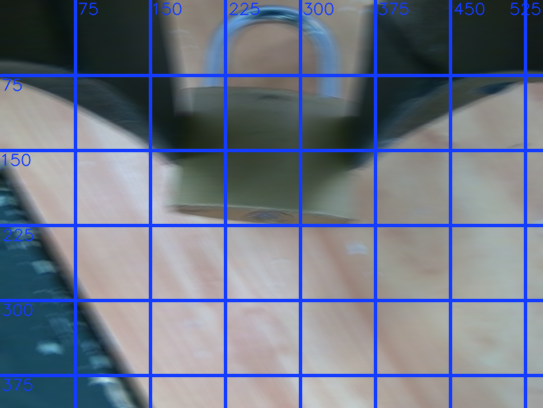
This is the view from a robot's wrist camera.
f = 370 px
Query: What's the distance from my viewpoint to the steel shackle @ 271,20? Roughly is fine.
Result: 16 cm
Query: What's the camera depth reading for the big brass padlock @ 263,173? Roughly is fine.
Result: 13 cm
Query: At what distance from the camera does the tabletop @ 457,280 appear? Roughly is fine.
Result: 20 cm
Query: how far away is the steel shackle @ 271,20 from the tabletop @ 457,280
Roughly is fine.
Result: 16 cm
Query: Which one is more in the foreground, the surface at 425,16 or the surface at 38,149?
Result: the surface at 425,16
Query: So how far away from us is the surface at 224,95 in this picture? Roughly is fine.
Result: 14 cm
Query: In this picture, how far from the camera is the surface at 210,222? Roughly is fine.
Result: 19 cm
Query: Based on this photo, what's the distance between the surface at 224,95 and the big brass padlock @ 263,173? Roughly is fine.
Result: 4 cm
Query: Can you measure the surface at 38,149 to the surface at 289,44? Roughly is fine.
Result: 15 cm
